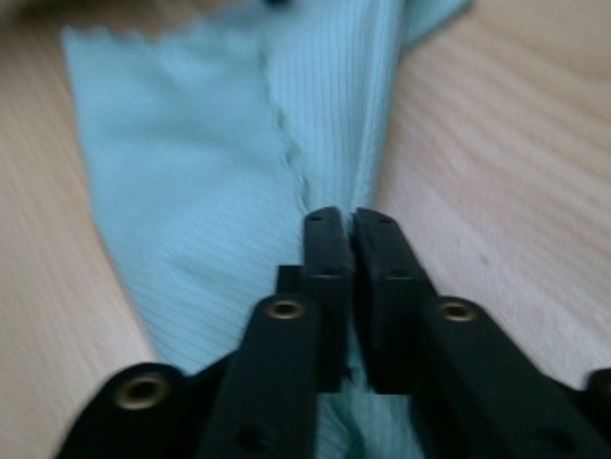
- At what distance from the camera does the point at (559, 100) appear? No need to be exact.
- 143 mm
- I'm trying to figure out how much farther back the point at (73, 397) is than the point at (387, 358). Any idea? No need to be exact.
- 47 mm
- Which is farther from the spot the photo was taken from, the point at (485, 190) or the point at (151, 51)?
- the point at (151, 51)
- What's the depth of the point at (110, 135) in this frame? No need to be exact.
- 168 mm
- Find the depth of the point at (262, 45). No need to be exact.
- 179 mm
